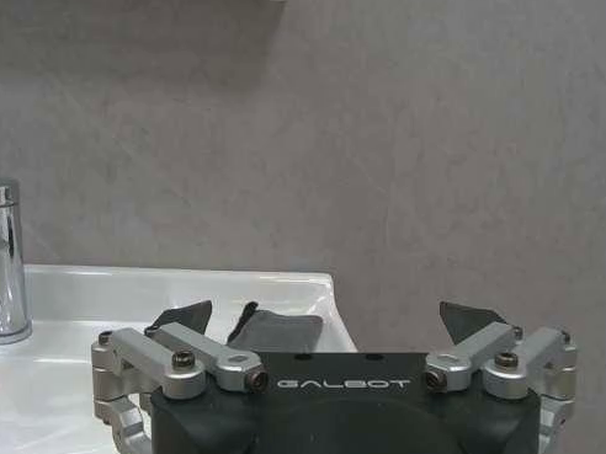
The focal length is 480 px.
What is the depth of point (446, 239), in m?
0.724
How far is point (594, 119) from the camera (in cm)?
72.5
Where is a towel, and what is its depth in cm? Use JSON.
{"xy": [275, 330], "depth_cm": 56.2}
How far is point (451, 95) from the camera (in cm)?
68.5
